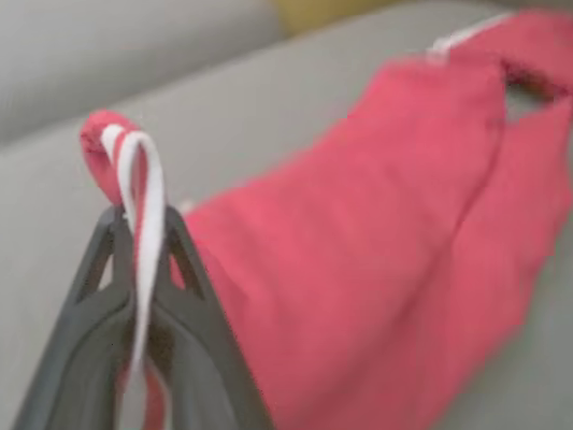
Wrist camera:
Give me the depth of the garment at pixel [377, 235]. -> Approximately 28.7 cm.
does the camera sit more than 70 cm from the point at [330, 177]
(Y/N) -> N
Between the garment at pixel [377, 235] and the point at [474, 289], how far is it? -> Roughly 5.3 cm in a straight line.
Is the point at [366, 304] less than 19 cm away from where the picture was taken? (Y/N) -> N
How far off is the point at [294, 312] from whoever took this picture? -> The depth is 23.4 cm.
